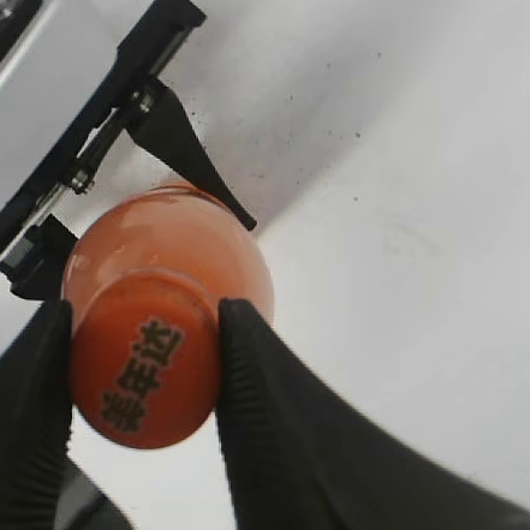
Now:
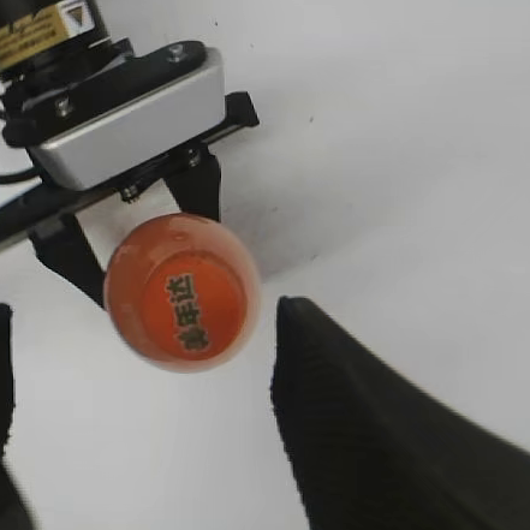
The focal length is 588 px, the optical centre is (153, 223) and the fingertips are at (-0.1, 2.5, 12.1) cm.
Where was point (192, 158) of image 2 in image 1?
[142, 101]
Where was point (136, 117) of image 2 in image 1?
out of view
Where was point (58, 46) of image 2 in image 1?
out of view
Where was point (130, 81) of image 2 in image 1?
out of view
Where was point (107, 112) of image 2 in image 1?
out of view
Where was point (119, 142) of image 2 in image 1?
out of view
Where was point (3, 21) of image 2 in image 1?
out of view
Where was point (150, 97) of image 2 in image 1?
out of view
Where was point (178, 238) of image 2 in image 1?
[118, 251]
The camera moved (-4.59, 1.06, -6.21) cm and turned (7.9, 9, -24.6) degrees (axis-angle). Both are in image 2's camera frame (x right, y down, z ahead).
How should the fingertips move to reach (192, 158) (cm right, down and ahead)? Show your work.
In image 1: (142, 101)
Lens distortion: small
Without the rotation = (142, 101) rotated by (-7.9, -9, 24.6) degrees = (87, 168)
Disparity in x = 87 - 192 = -105 px
Pixels from centre = 87 - 153 = -66 px
Depth = (focal length · move right - pixels from centre · move ahead) / disparity = (588 · (-4.59) - (-66) · (-6.21)) / (-105) = (-2698.92 - 409.86) / (-105) = -3108.78 / (-105) = 29.6 cm
Right of the camera = (x - centre x) · depth / focal length = (192 - 153) · 29.6 / 588 = 2.0 cm
Down from the camera = (y - centre y) · depth / focal length = (158 - 223) · 29.6 / 588 = -3.3 cm
From the fingertips = (right, down, depth) - fingertips = (2.0, -3.3, 29.6) - (-0.1, 2.5, 12.1) = (2.1, -5.8, 17.5) cm
Would closing now pinch that exact spot? no
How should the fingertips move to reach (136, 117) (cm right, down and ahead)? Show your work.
In image 1: out of view, so can't triangulate
Depth ≈ 20.5 cm
Right of the camera = (x - centre x) · depth / focal length = (136 - 153) · 20.5 / 588 = -0.6 cm
Down from the camera = (y - centre y) · depth / focal length = (117 - 223) · 20.5 / 588 = -3.7 cm
From the fingertips = (right, down, depth) - fingertips = (-0.6, -3.7, 20.5) - (-0.1, 2.5, 12.1) = (-0.5, -6.2, 8.4) cm
Would closing now pinch that exact spot? no
